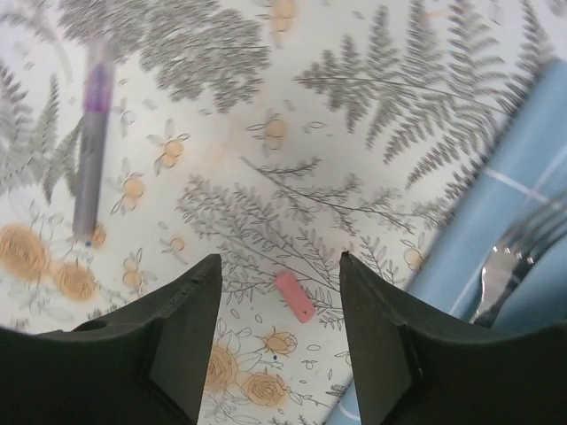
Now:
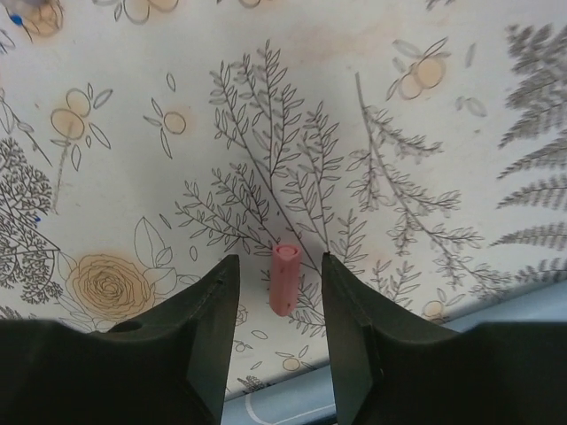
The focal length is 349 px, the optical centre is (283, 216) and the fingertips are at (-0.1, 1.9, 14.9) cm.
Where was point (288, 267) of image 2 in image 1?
[289, 287]
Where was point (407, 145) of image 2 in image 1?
[298, 170]
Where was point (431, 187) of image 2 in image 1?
[333, 183]
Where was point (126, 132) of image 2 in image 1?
[159, 265]
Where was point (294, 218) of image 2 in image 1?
[272, 254]
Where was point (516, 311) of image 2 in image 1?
[463, 219]
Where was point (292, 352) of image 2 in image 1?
[345, 349]
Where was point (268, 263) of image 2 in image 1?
[279, 292]
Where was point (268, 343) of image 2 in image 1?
[324, 350]
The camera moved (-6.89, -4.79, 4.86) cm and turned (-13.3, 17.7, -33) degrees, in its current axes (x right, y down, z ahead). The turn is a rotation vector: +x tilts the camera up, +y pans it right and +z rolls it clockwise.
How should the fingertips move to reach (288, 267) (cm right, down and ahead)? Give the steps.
Same point in image 1: (289, 287)
Lens distortion: small
With the camera's turn undone = (289, 287) rotated by (13.3, -17.7, 33) degrees = (166, 171)
Parallax in x = 166 − 288 = -122 px
Pixels from centre = 166 − 283 = -117 px
Depth = (focal length × move right − pixels from centre × move ahead) / parallax = (349 × (-6.89) − (-117) × 4.86) / (-122) = (-2404.61 − (-568.62)) / (-122) = -1835.99 / (-122) = 15.0 cm
Right of the camera = (x − centre x) × depth / focal length = (288 − 283) × 15.0 / 349 = 0.2 cm
Down from the camera = (y − centre y) × depth / focal length = (267 − 216) × 15.0 / 349 = 2.2 cm
From the fingertips = (right, down, depth) − fingertips = (0.2, 2.2, 15.0) − (-0.1, 1.9, 14.9) = (0.3, 0.3, 0.1) cm
Between the fingers? yes
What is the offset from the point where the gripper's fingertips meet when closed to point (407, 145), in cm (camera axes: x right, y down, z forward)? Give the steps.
Same point in image 1: (298, 170)
Lens distortion: small
With the camera's turn undone = (298, 170) rotated by (13.3, -17.7, 33) degrees = (241, 71)
Parallax in x = 241 − 407 = -166 px
Pixels from centre = 241 − 283 = -42 px
Depth = (focal length × move right − pixels from centre × move ahead) / parallax = (349 × (-6.89) − (-42) × 4.86) / (-166) = (-2404.61 − (-204.12)) / (-166) = -2200.49 / (-166) = 13.3 cm
Right of the camera = (x − centre x) × depth / focal length = (407 − 283) × 13.3 / 349 = 4.7 cm
Down from the camera = (y − centre y) × depth / focal length = (145 − 216) × 13.3 / 349 = -2.7 cm
From the fingertips = (right, down, depth) − fingertips = (4.7, -2.7, 13.3) − (-0.1, 1.9, 14.9) = (4.8, -4.6, -1.6) cm
Between the fingers? no
